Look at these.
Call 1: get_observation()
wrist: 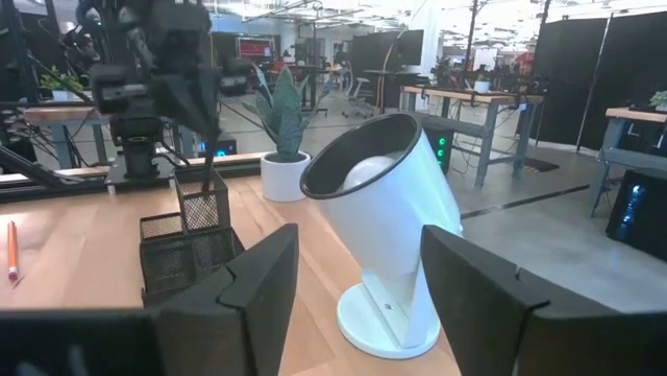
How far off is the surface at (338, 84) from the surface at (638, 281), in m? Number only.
3.6
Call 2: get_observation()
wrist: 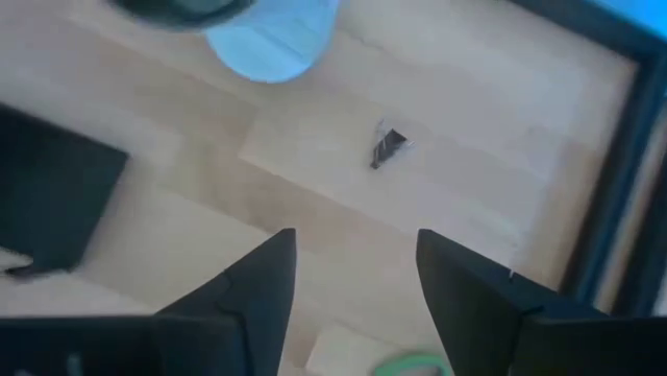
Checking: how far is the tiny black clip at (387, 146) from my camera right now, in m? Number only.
0.3
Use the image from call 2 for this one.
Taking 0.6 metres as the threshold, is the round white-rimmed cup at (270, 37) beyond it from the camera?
no
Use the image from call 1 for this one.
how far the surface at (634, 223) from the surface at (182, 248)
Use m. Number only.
2.9
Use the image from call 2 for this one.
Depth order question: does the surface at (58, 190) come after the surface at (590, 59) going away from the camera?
no
